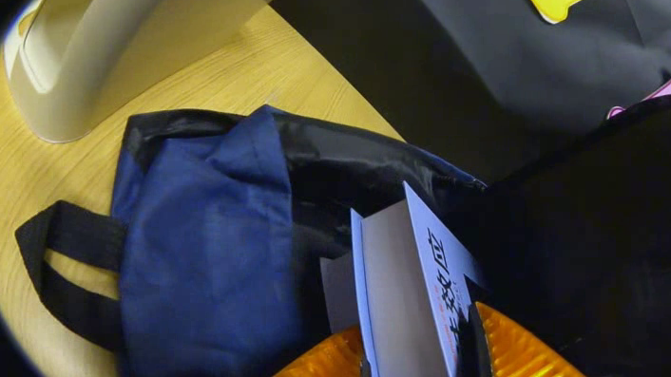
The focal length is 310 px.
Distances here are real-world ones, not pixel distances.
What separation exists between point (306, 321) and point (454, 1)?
477mm

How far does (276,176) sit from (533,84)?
456mm

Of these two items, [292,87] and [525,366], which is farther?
[292,87]

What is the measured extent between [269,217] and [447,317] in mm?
104

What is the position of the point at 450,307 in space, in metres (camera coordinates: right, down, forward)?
(0.045, 0.057, 0.111)

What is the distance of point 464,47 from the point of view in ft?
1.259

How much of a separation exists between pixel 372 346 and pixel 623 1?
0.656 metres

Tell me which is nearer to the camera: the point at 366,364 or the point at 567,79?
the point at 366,364

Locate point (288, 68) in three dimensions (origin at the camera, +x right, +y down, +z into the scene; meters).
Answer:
(-0.067, -0.162, 0.342)

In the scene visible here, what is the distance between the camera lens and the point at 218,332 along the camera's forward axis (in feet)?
0.361

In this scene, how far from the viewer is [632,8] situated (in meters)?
0.235

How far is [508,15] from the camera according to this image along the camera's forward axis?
337 mm

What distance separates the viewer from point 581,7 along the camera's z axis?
282mm

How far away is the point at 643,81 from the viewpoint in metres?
0.300

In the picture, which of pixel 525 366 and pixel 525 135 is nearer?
pixel 525 366

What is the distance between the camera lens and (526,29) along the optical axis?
13.45 inches

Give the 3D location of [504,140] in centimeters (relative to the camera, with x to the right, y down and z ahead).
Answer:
(29.6, -10.3, 47.1)

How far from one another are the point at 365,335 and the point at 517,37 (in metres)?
0.493

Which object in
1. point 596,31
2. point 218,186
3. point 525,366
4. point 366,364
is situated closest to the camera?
point 525,366

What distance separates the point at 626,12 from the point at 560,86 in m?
0.238

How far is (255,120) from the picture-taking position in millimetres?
156

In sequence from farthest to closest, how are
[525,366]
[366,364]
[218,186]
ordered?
1. [218,186]
2. [366,364]
3. [525,366]

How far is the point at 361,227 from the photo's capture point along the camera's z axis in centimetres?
14.5
